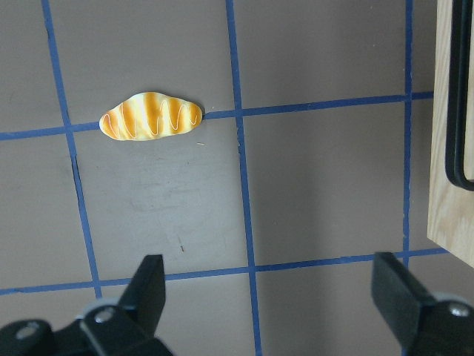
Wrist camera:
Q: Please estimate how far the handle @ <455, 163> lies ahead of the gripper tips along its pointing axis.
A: Ignoring sideways offset, the handle @ <455, 163> is ahead of the fingertips along the tool axis by 17 centimeters.
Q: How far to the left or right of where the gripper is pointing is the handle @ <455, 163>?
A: Relative to the jaws, the side-to-side position of the handle @ <455, 163> is 18 centimeters to the right.
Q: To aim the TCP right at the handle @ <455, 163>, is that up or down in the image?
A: In the wrist camera frame, the gripper points at the handle @ <455, 163> by going up.
